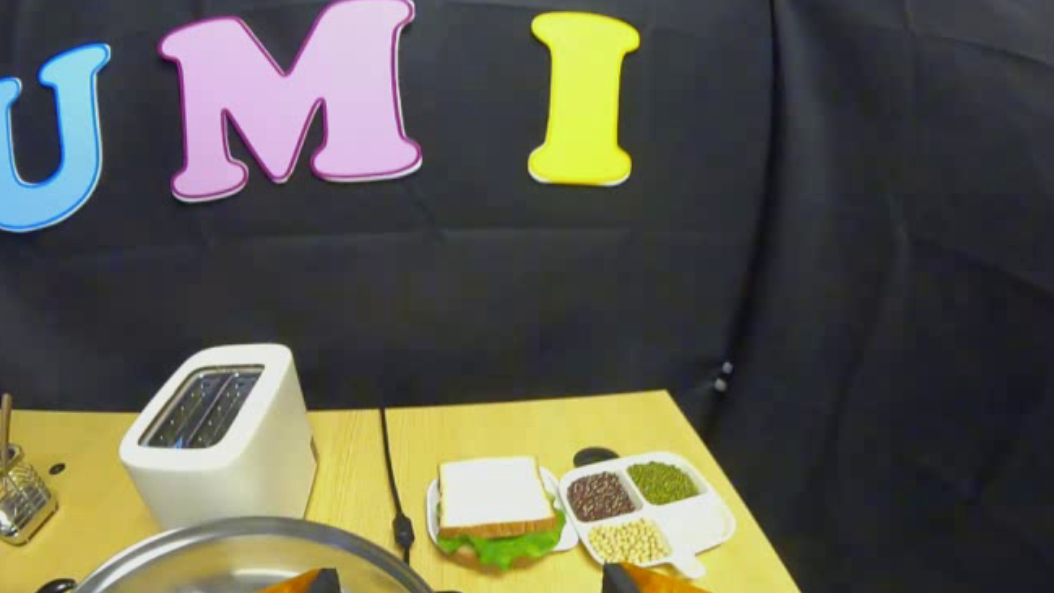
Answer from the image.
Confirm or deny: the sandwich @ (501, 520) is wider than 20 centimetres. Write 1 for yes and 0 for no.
0

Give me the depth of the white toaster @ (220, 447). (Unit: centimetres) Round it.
39

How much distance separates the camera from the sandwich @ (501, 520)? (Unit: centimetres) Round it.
44

